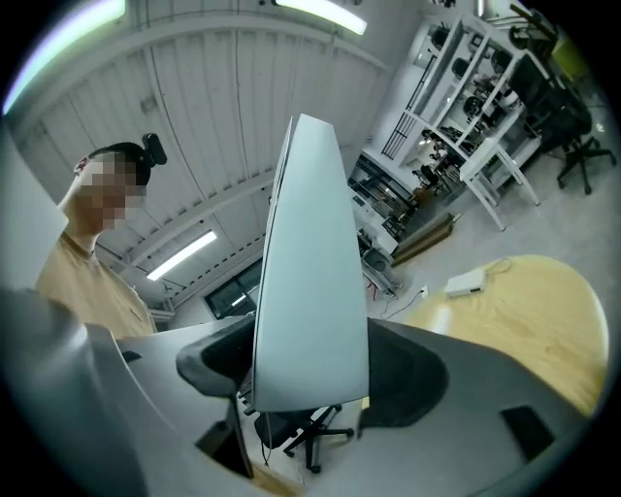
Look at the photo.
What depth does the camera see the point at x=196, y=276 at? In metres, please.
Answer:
2.975 m
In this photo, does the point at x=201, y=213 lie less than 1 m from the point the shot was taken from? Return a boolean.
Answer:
false
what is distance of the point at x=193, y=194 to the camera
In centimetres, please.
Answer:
171.6 cm
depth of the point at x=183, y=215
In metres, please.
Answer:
1.774 m
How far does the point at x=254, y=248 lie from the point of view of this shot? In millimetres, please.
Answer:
3869 mm
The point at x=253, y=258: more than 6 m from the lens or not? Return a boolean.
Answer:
false
